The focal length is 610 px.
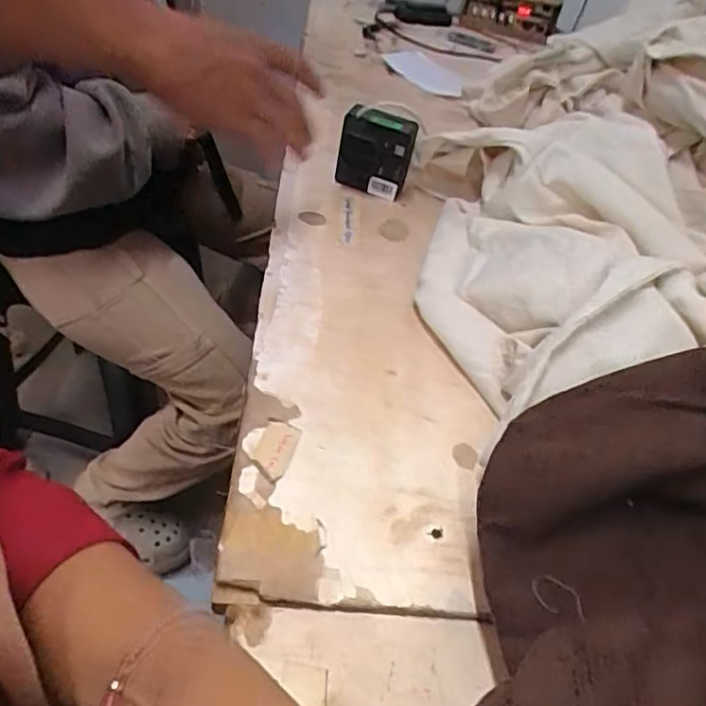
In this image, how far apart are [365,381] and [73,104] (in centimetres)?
49.6

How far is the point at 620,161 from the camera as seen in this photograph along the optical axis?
58.0cm

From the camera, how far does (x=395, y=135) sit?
60.0 centimetres

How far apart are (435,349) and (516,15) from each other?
835 millimetres

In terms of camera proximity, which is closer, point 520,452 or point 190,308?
point 520,452

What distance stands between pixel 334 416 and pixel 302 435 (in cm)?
2.8

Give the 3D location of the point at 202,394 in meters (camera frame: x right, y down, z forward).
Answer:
(-0.212, 0.058, 0.860)

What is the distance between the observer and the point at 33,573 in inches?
10.56

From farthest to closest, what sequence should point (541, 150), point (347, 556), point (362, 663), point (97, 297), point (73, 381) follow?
1. point (73, 381)
2. point (97, 297)
3. point (541, 150)
4. point (347, 556)
5. point (362, 663)

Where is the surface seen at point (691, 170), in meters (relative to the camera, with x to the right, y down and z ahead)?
(0.344, -0.185, 0.618)

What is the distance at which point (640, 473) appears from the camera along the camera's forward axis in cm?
31.4

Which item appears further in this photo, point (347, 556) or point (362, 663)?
point (347, 556)

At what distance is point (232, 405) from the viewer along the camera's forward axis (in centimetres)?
86.7

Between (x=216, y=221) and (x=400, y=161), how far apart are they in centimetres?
56.2

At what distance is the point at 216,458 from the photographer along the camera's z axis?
90.1cm

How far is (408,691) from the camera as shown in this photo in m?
0.306

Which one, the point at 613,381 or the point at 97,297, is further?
the point at 97,297

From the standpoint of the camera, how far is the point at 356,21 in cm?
105.6

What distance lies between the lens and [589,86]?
0.801 metres

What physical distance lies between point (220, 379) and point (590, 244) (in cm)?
53.8

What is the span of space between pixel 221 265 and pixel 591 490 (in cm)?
93.0

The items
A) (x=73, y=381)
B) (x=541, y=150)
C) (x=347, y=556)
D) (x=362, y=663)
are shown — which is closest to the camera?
(x=362, y=663)

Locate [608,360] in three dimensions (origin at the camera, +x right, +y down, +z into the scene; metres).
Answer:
(0.166, 0.005, 0.395)
